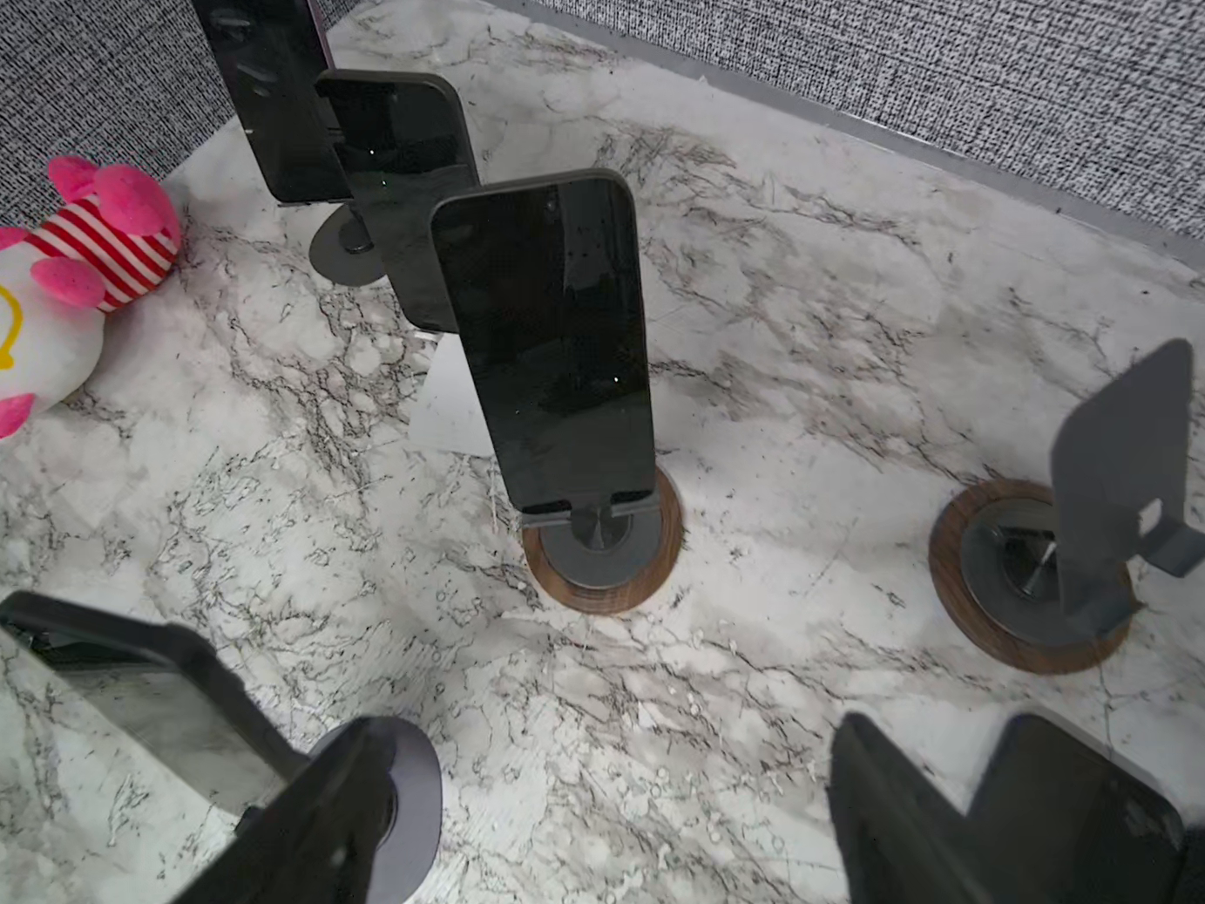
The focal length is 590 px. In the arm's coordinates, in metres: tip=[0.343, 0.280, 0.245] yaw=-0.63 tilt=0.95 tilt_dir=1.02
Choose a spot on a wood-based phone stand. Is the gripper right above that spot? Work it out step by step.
Wood-based phone stand: pixel (603, 550)
Going straight down, the gripper lands at: (647, 747)
Error right in the image ~ -0.020 m
Error up in the image ~ 0.092 m
Image right, in the arm's axes = (cos(yaw), sin(yaw)) = (cos(-0.63), sin(-0.63)) = (0.808, -0.589)
Image up, in the arm's axes = (-sin(yaw), cos(yaw)) = (0.589, 0.808)
Move = error right * image right + error up * image up = -0.020 * (0.808, -0.589) + 0.092 * (0.589, 0.808) = (0.038, 0.086) m
Goal = tip + move = (0.343, 0.280) + (0.038, 0.086) = (0.381, 0.366) m
Distance to move = sqrt(0.038**2 + 0.086**2) = 0.094 m
Lined up (within 0.02 m)? 0.094 >= 0.02, so no
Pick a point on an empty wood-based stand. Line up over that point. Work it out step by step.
Empty wood-based stand: pixel (1095, 506)
Going straight down, the gripper lands at: (647, 747)
Error right in the image ~ 0.179 m
Error up in the image ~ 0.075 m
Image right, in the arm's axes = (cos(yaw), sin(yaw)) = (cos(-0.63), sin(-0.63)) = (0.808, -0.589)
Image up, in the arm's axes = (-sin(yaw), cos(yaw)) = (0.589, 0.808)
Move = error right * image right + error up * image up = 0.179 * (0.808, -0.589) + 0.075 * (0.589, 0.808) = (0.189, -0.045) m
Goal = tip + move = (0.343, 0.280) + (0.189, -0.045) = (0.532, 0.235) m
Distance to move = sqrt(0.189**2 + (-0.045)**2) = 0.194 m
Lined up before the move (within 0.02 m)? 0.194 >= 0.02, so no
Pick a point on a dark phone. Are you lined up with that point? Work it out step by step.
Dark phone: pixel (1078, 820)
Going straight down, the gripper lands at: (647, 747)
Error right in the image ~ 0.191 m
Error up in the image ~ -0.029 m
Image right, in the arm's axes = (cos(yaw), sin(yaw)) = (cos(-0.63), sin(-0.63)) = (0.808, -0.589)
Image up, in the arm's axes = (-sin(yaw), cos(yaw)) = (0.589, 0.808)
Move = error right * image right + error up * image up = 0.191 * (0.808, -0.589) + (-0.029) * (0.589, 0.808) = (0.137, -0.136) m
Goal = tip + move = (0.343, 0.280) + (0.137, -0.136) = (0.480, 0.144) m
Distance to move = sqrt(0.137**2 + (-0.136)**2) = 0.193 m
Lined up (within 0.02 m)? 0.193 >= 0.02, so no
